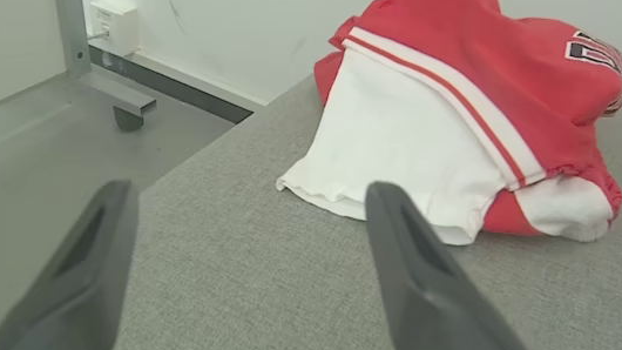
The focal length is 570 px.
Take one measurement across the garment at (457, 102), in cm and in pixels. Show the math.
True size: about 18.5 cm
Opposite edges: (322, 58), (599, 149)
Size in the image = sqrt((599 - 322)^2 + (149 - 58)^2) = 292 px
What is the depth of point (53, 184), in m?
0.897
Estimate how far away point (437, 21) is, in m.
0.352
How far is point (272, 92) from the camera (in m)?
0.947
